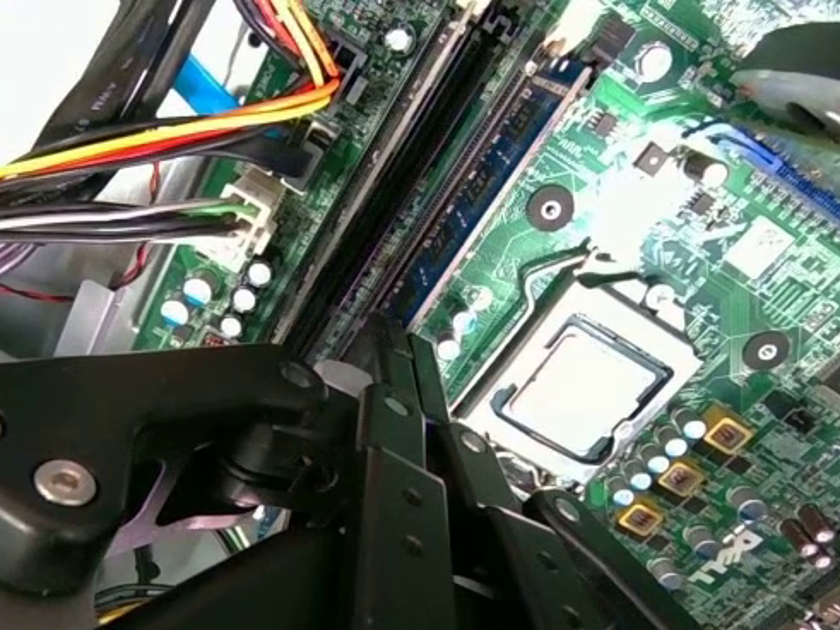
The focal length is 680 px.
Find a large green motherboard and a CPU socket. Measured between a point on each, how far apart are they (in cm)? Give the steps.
Large green motherboard: pixel (779, 291), depth ~ 17.8 cm
CPU socket: pixel (592, 363), depth ~ 18.8 cm
Gap in the image plane ~ 5.0 cm
Depth gap = 18.8 - 17.8 = 1.0 cm
Straight-line distance = sqrt(gap in the image plane**2 + depth gap**2) = sqrt(5.0**2 + 1.0**2) = 5.1 cm
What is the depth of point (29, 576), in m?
0.069
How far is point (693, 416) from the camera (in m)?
0.194
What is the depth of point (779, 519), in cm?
21.4
